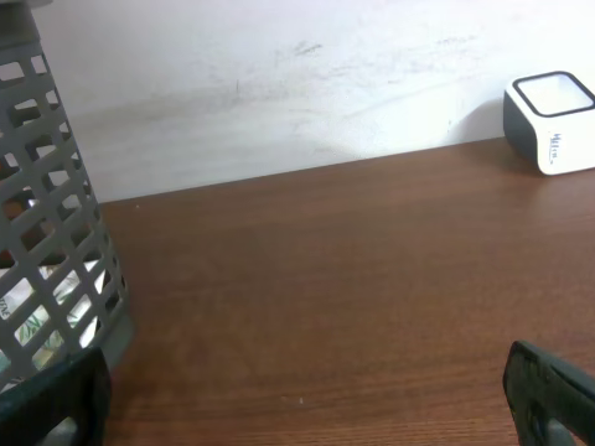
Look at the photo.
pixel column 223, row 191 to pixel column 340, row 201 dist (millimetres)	203
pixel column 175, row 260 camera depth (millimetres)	487
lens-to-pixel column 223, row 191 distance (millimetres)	631
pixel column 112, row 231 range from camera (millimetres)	599
